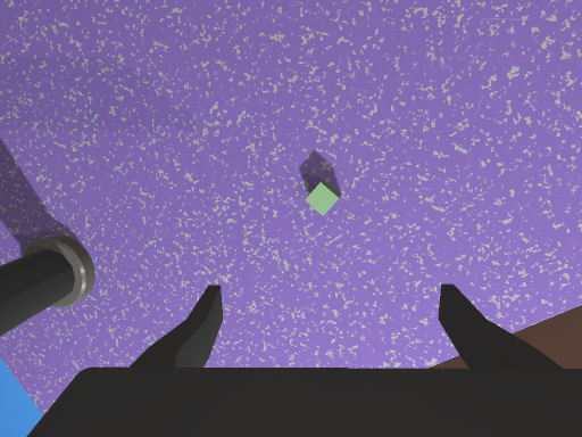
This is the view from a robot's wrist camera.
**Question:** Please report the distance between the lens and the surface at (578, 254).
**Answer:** About 39.5 centimeters

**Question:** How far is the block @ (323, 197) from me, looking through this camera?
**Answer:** About 40.5 centimeters

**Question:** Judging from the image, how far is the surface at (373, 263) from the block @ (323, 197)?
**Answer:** About 9.3 centimeters

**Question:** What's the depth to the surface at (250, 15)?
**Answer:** About 40.3 centimeters

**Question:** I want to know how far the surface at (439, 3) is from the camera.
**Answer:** About 36.9 centimeters

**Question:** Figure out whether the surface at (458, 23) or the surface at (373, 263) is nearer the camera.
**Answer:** The surface at (458, 23)

